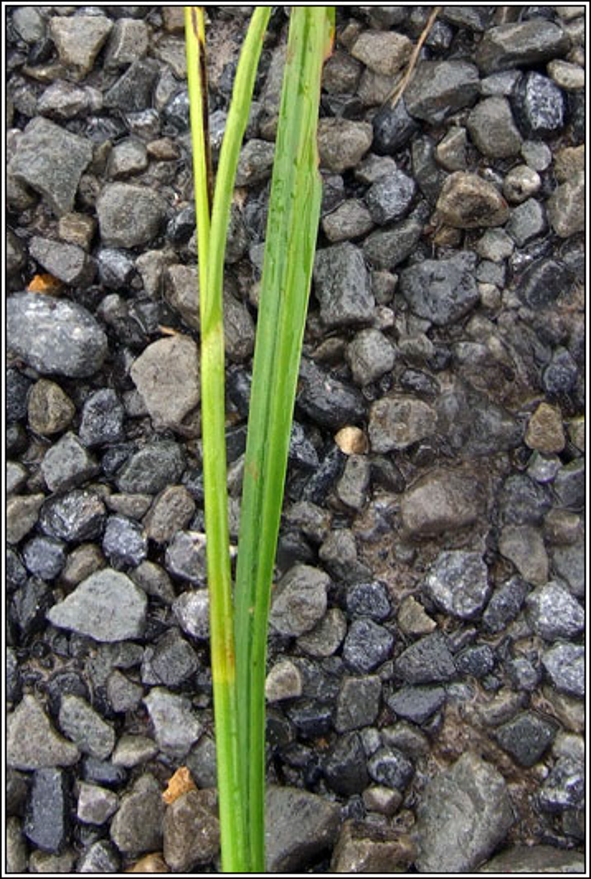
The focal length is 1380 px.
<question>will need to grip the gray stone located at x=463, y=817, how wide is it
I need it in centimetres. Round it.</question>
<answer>2 cm</answer>
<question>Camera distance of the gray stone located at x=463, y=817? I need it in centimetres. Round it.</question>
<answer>27 cm</answer>
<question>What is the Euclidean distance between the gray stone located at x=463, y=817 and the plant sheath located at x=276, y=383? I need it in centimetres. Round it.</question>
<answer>9 cm</answer>
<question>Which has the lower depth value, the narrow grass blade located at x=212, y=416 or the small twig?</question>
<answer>the narrow grass blade</answer>
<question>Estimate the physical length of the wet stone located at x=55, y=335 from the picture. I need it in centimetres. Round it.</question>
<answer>2 cm</answer>
